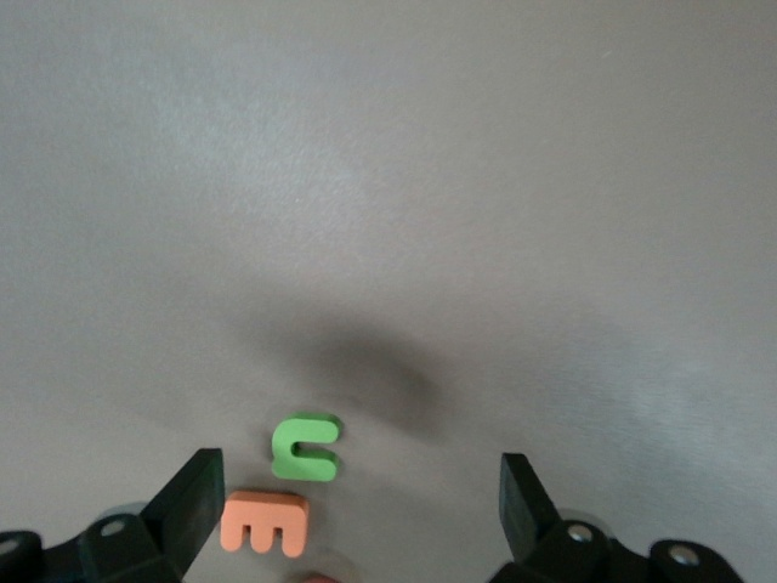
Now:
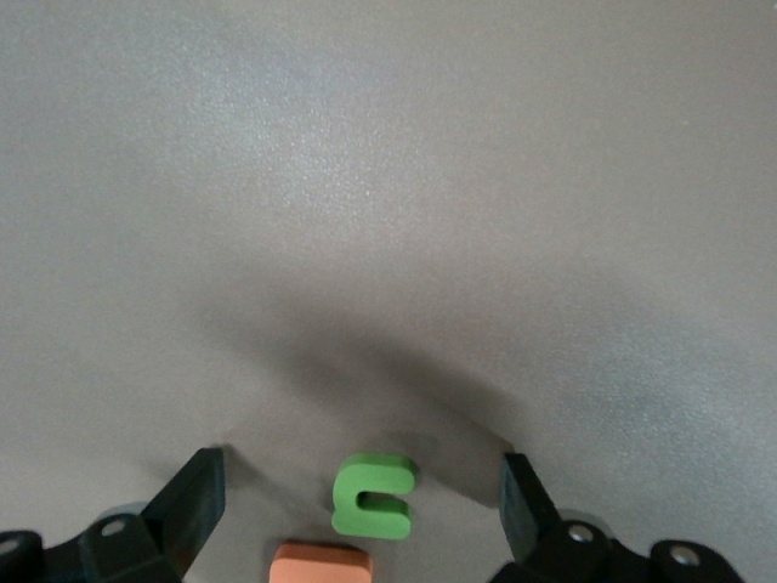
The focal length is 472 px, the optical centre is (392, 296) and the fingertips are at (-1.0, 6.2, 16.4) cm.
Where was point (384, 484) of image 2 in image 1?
[312, 435]
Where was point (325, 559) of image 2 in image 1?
[269, 500]
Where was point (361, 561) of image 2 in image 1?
[297, 502]
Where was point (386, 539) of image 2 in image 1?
[316, 481]
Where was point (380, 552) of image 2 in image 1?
[313, 492]
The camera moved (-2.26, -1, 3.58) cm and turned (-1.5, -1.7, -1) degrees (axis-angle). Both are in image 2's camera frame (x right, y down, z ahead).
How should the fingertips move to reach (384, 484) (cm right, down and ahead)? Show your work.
In image 1: (312, 435)
Lens distortion: small
Without the rotation = (312, 435) rotated by (1.5, 1.7, 1) degrees = (325, 420)
Shift in y = 420 - 484 = -64 px
Pixels from centre = 420 - 296 = 124 px
Depth = (focal length * move down - pixels from centre * move ahead) / shift = (472 * (-1) - 124 * 3.58) / (-64) = (-472 - 443.92) / (-64) = -915.92 / (-64) = 14.3 cm
Right of the camera = (x - centre x) * depth / focal length = (384 - 392) * 14.3 / 472 = -0.2 cm
Down from the camera = (y - centre y) * depth / focal length = (484 - 296) * 14.3 / 472 = 5.7 cm
From the fingertips = (right, down, depth) - fingertips = (-0.2, 5.7, 14.3) - (-1.0, 6.2, 16.4) = (0.8, -0.5, -2.1) cm
Would the fingertips close on that exact spot? yes
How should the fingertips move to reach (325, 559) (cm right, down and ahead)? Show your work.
In image 1: (269, 500)
Lens distortion: small
Without the rotation = (269, 500) rotated by (1.5, 1.7, 1) degrees = (282, 482)
Shift in y = 482 - 559 = -77 px
Pixels from centre = 482 - 296 = 186 px
Depth = (focal length * move down - pixels from centre * move ahead) / shift = (472 * (-1) - 186 * 3.58) / (-77) = (-472 - 665.88) / (-77) = -1137.88 / (-77) = 14.8 cm
Right of the camera = (x - centre x) * depth / focal length = (325 - 392) * 14.8 / 472 = -2.1 cm
Down from the camera = (y - centre y) * depth / focal length = (559 - 296) * 14.8 / 472 = 8.2 cm
From the fingertips = (right, down, depth) - fingertips = (-2.1, 8.2, 14.8) - (-1.0, 6.2, 16.4) = (-1.1, 2.0, -1.6) cm
Would the fingertips close on that exact spot? no
